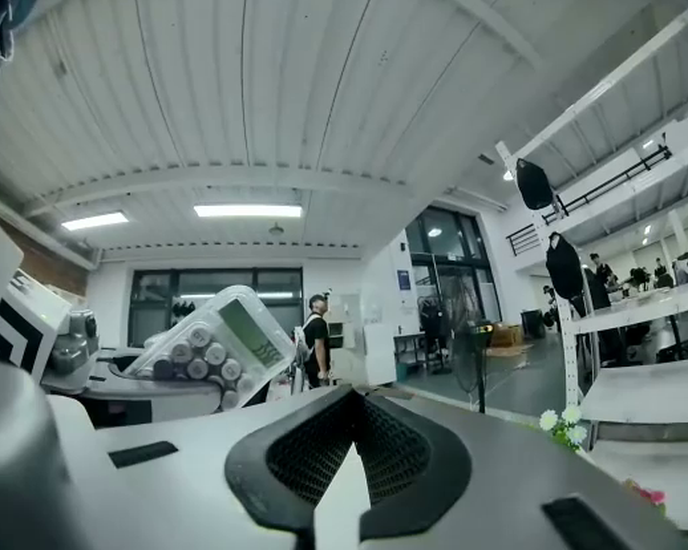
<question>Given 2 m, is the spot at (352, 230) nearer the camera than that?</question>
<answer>No</answer>
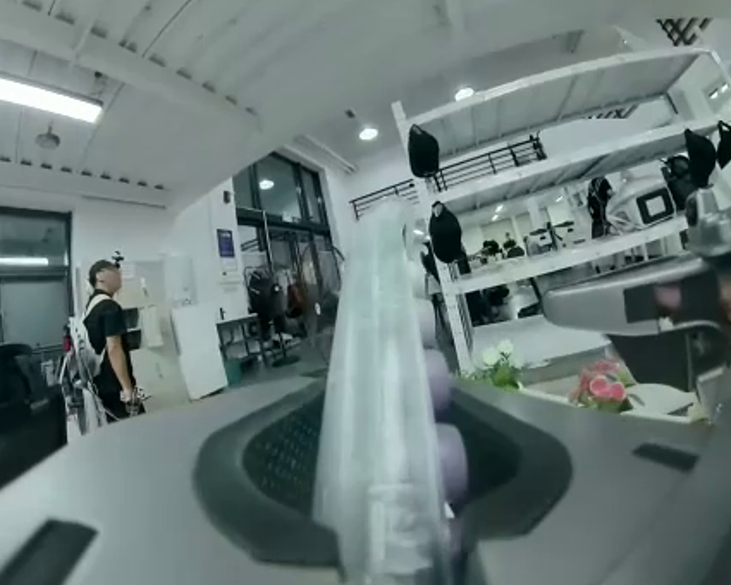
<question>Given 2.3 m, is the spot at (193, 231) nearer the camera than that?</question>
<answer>No</answer>
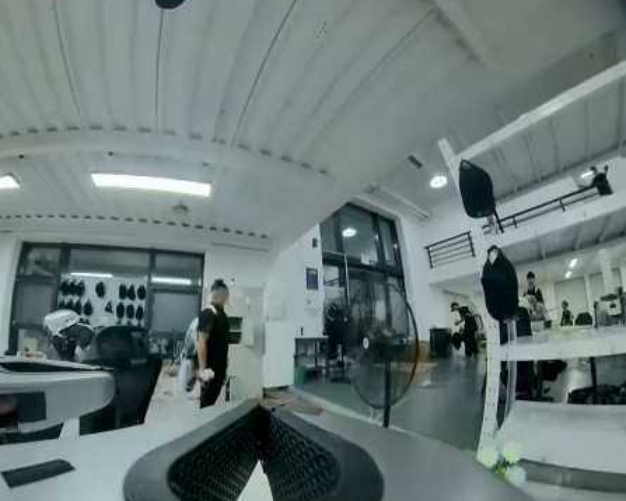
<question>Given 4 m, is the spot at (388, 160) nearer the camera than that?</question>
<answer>Yes</answer>
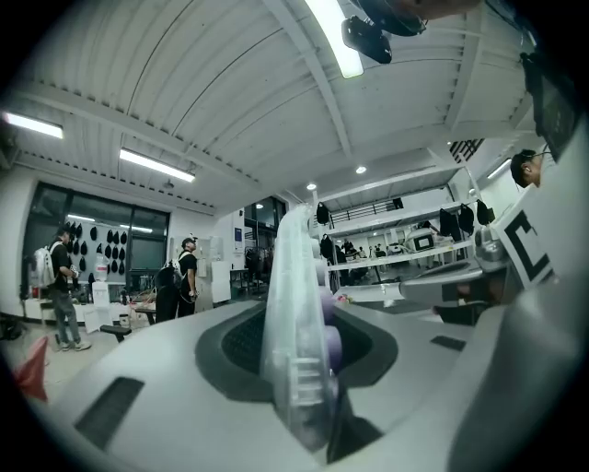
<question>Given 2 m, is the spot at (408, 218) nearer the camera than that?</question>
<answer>Yes</answer>
